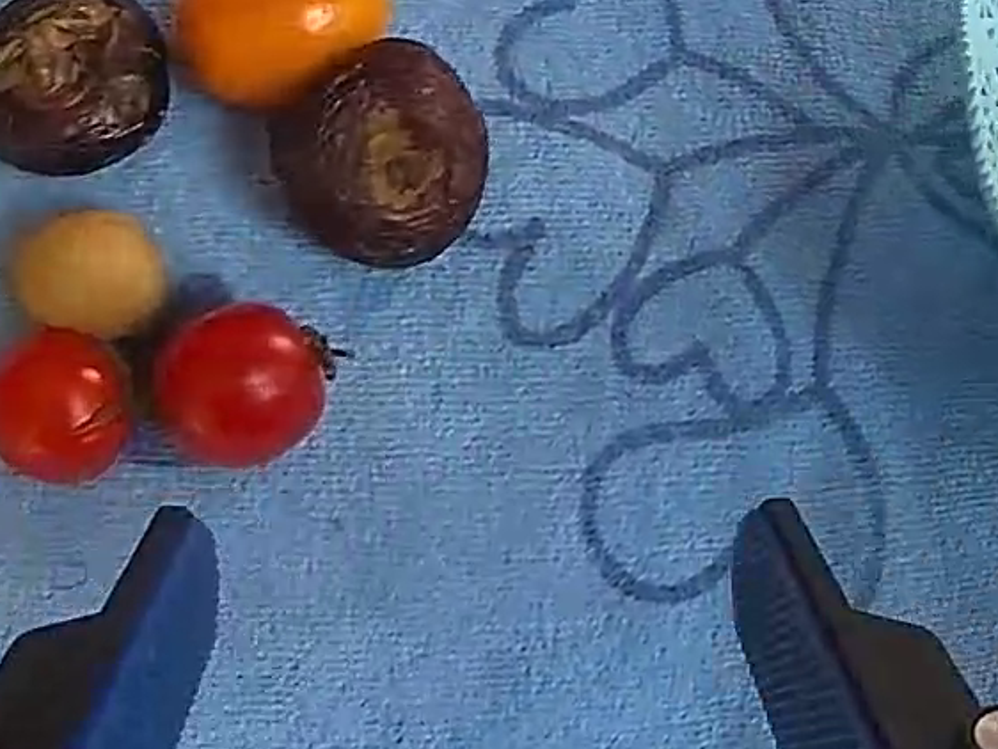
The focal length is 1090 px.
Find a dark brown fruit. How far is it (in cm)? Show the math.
Pixel: (380, 142)
Edges: (327, 73), (444, 249)
Span in the image = sqrt((444 - 327)**2 + (249 - 73)**2) = 211 px
Real span ~ 3.8 cm
Distance from the camera = focal length * real span / span in the image = 1090 * 3.8 / 211 = 19.6 cm
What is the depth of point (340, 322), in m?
0.204
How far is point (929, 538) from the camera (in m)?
0.199
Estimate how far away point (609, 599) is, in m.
0.190
